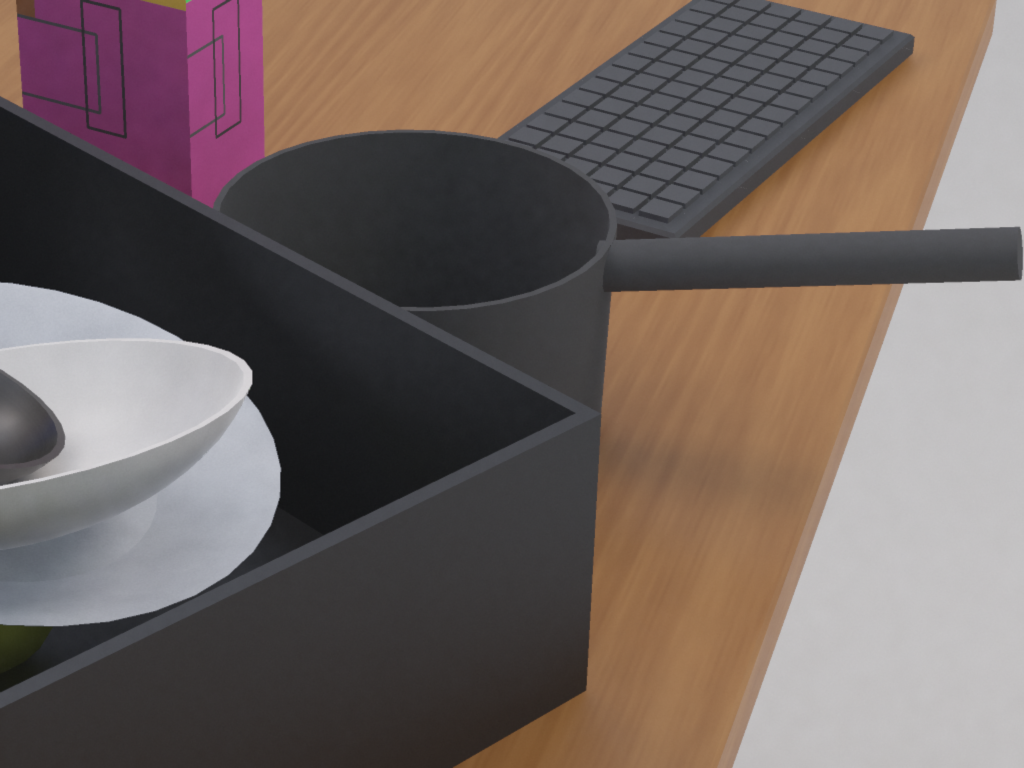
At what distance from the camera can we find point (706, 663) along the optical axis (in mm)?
1034

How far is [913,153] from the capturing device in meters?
1.44

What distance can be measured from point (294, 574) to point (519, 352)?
9.71 inches

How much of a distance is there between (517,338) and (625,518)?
0.09m

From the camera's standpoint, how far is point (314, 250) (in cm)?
122.6

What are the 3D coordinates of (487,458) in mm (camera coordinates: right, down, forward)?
(-8, 25, 929)

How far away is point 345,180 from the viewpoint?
1.22m

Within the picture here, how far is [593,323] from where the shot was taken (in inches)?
44.40

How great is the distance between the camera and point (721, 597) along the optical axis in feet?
3.52

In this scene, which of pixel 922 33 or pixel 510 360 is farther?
pixel 922 33

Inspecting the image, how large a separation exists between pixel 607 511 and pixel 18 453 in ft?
0.85

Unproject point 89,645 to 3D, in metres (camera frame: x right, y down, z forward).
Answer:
(-0.159, 0.099, 1.027)

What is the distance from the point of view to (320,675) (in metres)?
0.90

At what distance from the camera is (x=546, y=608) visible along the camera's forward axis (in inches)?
38.51

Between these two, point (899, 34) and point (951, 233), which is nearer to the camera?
point (951, 233)

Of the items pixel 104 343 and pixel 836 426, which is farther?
pixel 836 426

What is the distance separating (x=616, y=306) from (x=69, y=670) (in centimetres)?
51.2

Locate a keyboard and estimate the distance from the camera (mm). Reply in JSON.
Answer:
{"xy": [709, 108], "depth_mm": 1437}
